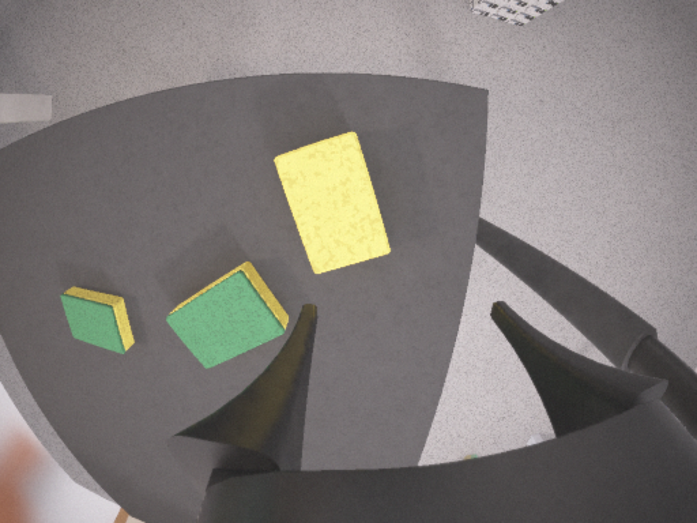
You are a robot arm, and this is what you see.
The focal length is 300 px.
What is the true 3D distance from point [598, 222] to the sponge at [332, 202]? 1616 mm
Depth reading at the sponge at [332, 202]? 206 mm
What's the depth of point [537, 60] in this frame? 920 mm
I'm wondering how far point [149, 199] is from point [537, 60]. 1460 mm
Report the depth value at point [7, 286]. 277 mm
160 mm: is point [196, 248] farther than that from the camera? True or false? true
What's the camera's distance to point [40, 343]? 314 mm
